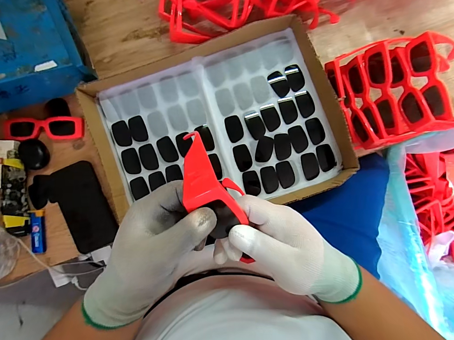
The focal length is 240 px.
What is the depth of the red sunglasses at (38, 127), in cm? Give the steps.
Edges: (3, 129), (84, 127)
Physical size ≈ 15.7 cm
Apparent size = √((84 − 3)² + (129 − 127)²) = 81 px
Depth = focal length × physical size ÷ apparent size = 240 × 15.7 ÷ 81 = 46.5 cm
